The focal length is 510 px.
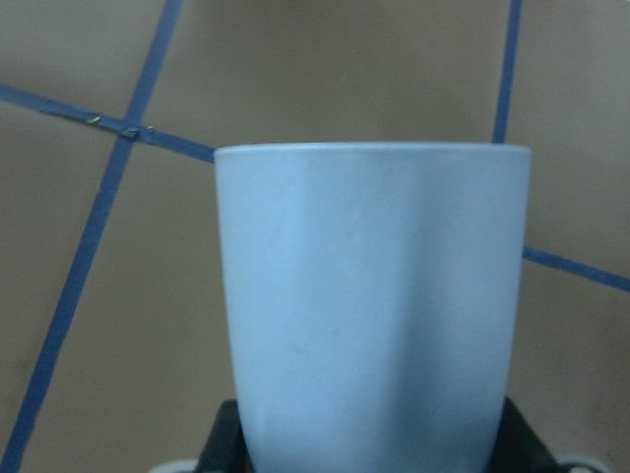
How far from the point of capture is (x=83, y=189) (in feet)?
0.983

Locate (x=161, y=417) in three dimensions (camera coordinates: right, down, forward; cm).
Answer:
(-8.7, 10.2, 29.0)

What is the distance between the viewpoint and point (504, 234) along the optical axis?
0.354ft

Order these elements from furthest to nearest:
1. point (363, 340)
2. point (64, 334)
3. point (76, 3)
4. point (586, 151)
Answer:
point (586, 151)
point (76, 3)
point (64, 334)
point (363, 340)

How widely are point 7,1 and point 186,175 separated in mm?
147

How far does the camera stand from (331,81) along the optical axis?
34.7 cm

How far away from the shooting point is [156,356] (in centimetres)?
29.5

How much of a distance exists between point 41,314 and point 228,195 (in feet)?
0.726

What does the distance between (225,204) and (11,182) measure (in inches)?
9.16

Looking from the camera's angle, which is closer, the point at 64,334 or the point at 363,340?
the point at 363,340

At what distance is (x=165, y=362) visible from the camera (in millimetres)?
295

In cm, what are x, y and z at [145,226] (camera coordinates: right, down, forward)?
(-10.0, -0.6, 30.5)

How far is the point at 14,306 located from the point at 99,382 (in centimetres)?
6.2

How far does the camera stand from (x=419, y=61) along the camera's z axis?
0.365 meters

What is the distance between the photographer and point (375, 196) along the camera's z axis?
97mm

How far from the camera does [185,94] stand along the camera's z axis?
0.322 metres

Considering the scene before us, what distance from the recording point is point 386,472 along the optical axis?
0.115 metres

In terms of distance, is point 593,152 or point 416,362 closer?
point 416,362

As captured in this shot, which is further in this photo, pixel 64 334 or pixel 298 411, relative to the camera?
pixel 64 334

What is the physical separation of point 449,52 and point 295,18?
0.115 m

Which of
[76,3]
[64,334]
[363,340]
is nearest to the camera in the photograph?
[363,340]

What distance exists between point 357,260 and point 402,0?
1.070 ft

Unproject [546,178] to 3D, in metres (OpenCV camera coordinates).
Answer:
(0.172, -0.043, 0.375)
